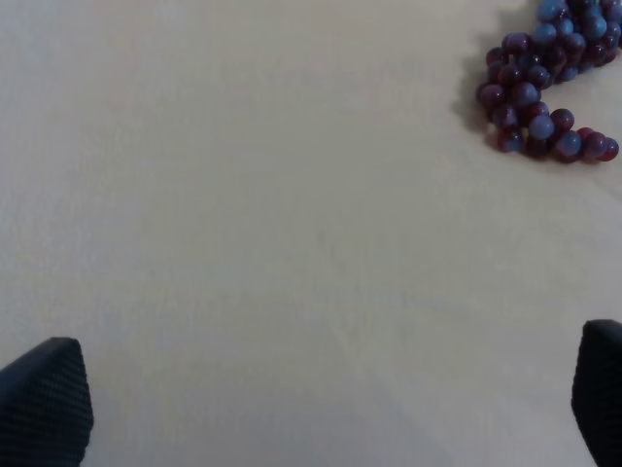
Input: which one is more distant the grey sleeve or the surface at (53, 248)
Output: Grey sleeve not visible.
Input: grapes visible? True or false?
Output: True.
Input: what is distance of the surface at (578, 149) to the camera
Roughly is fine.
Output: 45 centimeters.
